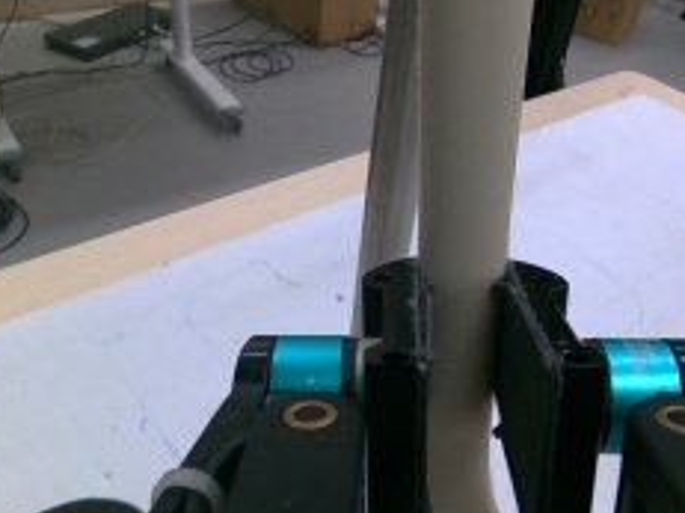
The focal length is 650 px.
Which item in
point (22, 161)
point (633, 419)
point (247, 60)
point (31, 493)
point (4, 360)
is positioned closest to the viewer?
point (633, 419)

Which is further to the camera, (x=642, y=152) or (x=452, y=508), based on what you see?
(x=642, y=152)

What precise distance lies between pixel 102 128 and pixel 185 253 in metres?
1.511

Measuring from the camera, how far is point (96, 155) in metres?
1.734

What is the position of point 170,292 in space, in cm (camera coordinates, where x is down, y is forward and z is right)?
(2.4, 43.4, -11.2)

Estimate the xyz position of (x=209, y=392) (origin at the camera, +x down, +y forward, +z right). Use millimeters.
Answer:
(78, 373, -76)

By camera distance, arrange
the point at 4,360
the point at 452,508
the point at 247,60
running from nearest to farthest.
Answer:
the point at 452,508 → the point at 4,360 → the point at 247,60

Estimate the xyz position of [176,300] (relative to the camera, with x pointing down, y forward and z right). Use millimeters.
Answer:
(29, 427, -107)

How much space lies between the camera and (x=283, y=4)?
96.74 inches

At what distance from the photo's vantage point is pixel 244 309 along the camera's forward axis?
0.425 meters

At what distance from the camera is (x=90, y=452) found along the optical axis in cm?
33.9

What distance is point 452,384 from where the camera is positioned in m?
0.107

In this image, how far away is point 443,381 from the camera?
107 mm

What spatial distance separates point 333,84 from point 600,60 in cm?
122.4

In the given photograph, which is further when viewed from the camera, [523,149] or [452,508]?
[523,149]

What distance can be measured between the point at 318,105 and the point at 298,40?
51.3cm

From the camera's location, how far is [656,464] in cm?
6.1

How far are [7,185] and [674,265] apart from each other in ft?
5.068

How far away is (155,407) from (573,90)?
0.624m

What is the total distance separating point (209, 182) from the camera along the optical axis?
168.5 cm

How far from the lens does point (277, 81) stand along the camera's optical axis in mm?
2162

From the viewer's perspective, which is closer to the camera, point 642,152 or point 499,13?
point 499,13

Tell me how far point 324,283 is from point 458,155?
1.171ft
